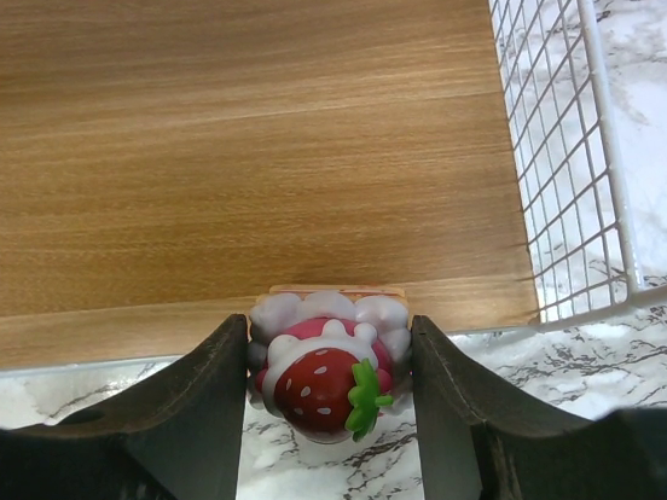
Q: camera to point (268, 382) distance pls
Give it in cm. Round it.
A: 10
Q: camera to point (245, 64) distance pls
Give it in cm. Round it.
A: 21
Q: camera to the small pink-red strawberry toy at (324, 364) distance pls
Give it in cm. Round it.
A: 12
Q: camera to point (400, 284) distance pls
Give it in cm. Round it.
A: 18
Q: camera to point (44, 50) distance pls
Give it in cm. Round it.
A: 22
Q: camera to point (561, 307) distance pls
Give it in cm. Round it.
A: 18
